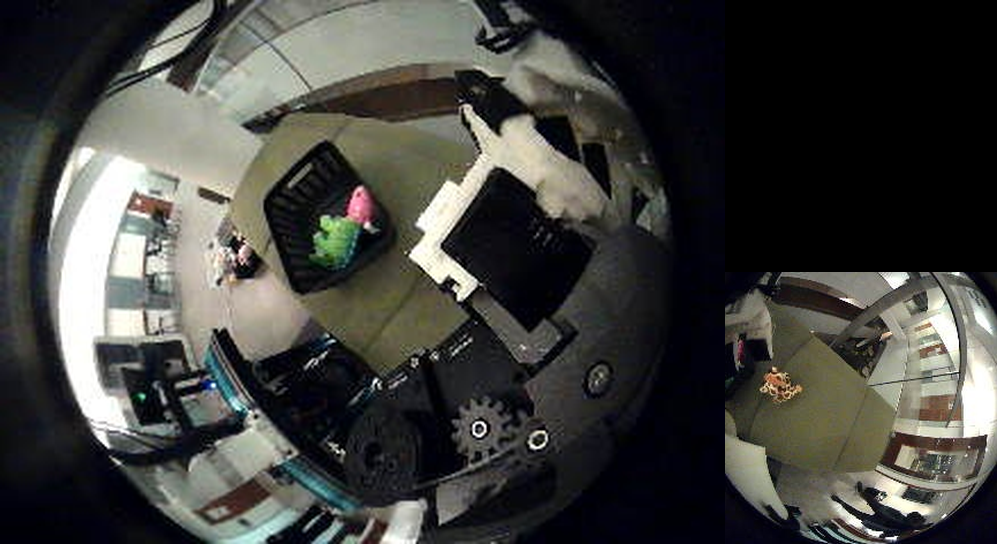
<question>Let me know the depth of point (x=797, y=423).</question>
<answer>about 0.384 metres</answer>
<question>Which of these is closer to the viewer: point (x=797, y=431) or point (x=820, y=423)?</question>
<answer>point (x=797, y=431)</answer>
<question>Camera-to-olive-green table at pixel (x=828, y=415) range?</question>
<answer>about 0.500 metres</answer>
